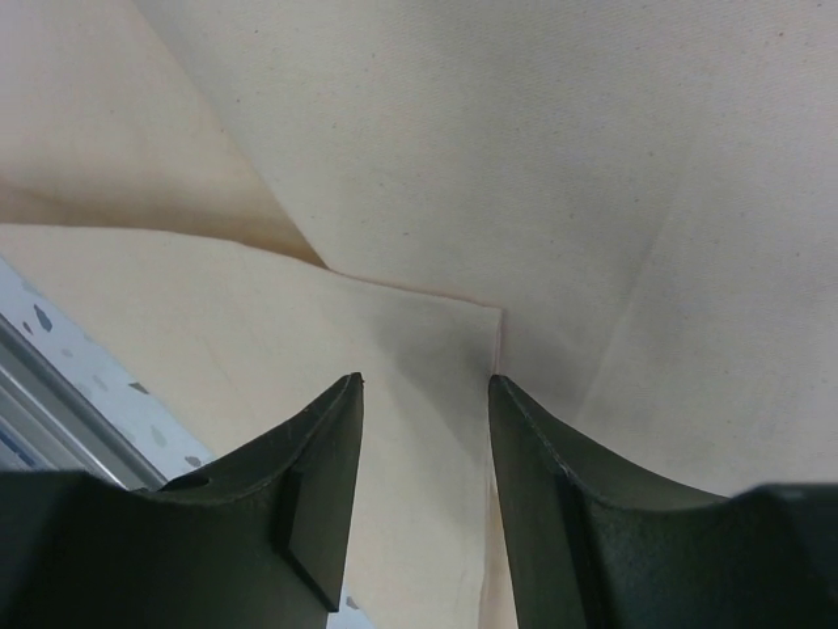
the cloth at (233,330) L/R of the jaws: Left.
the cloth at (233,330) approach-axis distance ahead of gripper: 0.057 m.
